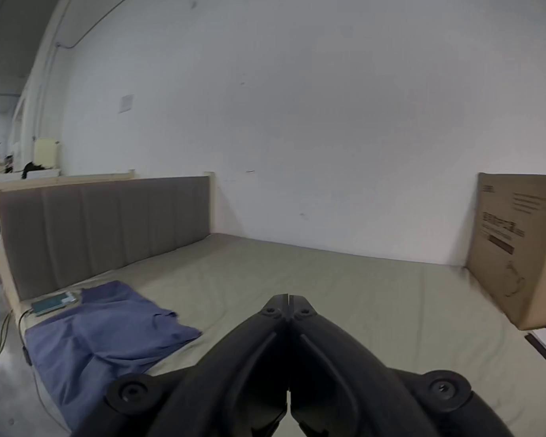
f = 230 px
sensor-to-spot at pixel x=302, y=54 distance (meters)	1.03
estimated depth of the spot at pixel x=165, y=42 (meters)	1.37
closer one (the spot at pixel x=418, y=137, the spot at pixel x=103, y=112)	spot at pixel x=418, y=137
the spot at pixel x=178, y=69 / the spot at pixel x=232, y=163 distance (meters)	0.91
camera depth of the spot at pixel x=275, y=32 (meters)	1.06
